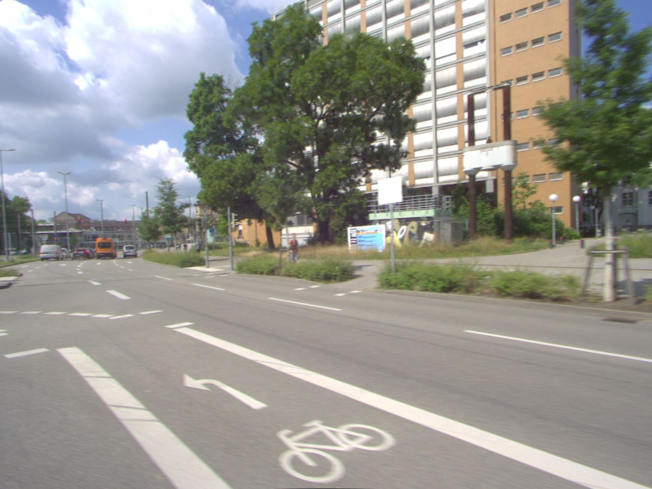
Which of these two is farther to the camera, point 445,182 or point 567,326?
point 445,182

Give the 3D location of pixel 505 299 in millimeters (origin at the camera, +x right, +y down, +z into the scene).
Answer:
(4312, 1278, 9614)

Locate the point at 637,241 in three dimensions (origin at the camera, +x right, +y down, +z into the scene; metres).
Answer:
(13.23, -0.13, 17.13)

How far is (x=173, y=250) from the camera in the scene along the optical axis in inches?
1451

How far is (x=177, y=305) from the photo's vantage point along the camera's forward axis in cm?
1032

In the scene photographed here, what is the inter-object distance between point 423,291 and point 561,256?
40.8 ft

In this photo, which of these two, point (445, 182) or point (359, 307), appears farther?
point (445, 182)

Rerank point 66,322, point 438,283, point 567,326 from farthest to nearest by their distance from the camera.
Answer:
point 438,283, point 66,322, point 567,326

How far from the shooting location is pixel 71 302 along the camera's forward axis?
1105 centimetres

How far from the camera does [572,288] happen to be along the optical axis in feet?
30.9

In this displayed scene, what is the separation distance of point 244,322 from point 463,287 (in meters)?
5.96

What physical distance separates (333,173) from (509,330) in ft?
80.5

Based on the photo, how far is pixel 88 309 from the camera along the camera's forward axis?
9.89 m

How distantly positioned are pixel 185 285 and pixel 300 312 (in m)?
8.21

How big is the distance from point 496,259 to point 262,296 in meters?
13.0

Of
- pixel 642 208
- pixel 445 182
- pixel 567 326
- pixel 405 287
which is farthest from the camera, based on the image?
pixel 642 208

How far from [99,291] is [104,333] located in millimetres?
7669

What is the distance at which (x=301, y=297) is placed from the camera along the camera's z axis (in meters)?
11.5

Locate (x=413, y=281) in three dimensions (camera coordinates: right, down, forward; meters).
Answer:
(2.61, 1.08, 12.00)

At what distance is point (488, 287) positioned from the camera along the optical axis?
36.0 ft

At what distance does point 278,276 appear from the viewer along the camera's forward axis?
17478 millimetres

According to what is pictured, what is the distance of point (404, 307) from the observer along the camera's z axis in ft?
31.1

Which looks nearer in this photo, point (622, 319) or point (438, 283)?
point (622, 319)
